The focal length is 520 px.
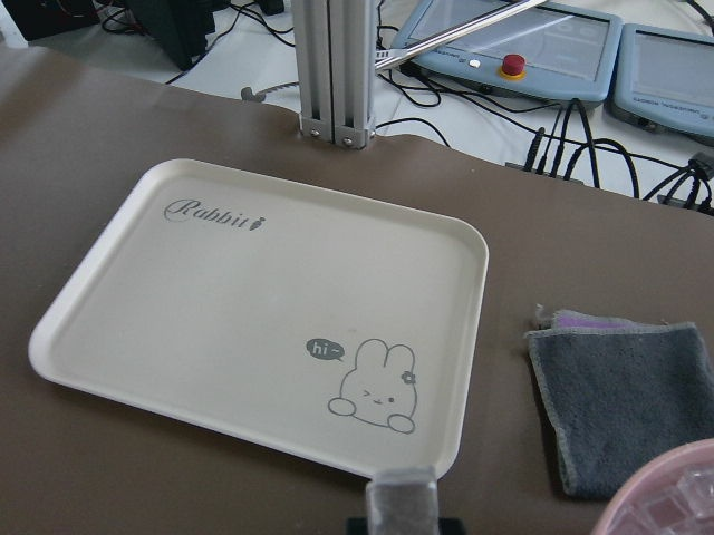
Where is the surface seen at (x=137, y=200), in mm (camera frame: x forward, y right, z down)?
(449, -192, -57)

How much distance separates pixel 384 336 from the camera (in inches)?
15.13

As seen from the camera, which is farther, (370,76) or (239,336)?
(370,76)

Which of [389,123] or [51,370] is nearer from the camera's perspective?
[51,370]

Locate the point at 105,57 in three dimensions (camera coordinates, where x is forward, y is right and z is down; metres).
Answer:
(0.755, -0.371, -0.306)

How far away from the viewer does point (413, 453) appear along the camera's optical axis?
1.101 ft

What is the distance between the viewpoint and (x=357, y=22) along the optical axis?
393mm

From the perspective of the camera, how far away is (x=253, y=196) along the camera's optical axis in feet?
1.510

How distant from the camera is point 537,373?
1.196 ft

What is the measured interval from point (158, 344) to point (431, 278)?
0.213 metres

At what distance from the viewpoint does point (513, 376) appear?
1.211 feet

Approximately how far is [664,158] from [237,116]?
0.518 metres

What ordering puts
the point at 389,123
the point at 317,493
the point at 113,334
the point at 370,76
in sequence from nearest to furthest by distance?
the point at 317,493 < the point at 113,334 < the point at 370,76 < the point at 389,123

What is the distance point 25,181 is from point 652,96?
0.729m

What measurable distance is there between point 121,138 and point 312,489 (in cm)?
38.0

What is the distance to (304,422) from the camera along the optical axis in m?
0.347

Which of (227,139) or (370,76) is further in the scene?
(227,139)

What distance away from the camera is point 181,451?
336 mm

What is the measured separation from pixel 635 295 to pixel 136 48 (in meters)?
0.744

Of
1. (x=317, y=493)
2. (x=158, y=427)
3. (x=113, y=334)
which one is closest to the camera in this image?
(x=317, y=493)

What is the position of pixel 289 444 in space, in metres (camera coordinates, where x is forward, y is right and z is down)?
(0.337, -0.045, 0.117)

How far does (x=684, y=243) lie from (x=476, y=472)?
275 mm

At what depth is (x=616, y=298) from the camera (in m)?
0.407
